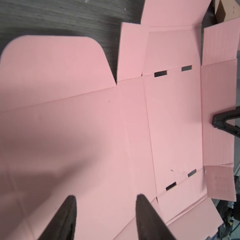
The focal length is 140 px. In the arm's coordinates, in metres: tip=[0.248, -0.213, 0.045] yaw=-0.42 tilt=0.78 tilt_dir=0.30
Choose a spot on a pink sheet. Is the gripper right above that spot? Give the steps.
Pink sheet: pixel (94, 124)
Spot straight below the gripper: (80, 187)
Error right in the image ~ 0.011 m
Error up in the image ~ 0.050 m
Image right, in the arm's axes = (cos(yaw), sin(yaw)) = (cos(-0.42), sin(-0.42)) = (0.913, -0.408)
Image up, in the arm's axes = (-sin(yaw), cos(yaw)) = (0.408, 0.913)
Move = error right * image right + error up * image up = 0.011 * (0.913, -0.408) + 0.050 * (0.408, 0.913) = (0.030, 0.041) m
Goal = tip + move = (0.248, -0.213) + (0.030, 0.041) = (0.278, -0.172) m
Length of the move = sqrt(0.030**2 + 0.041**2) = 0.051 m
Lined up (within 0.02 m)? 0.051 >= 0.02, so no
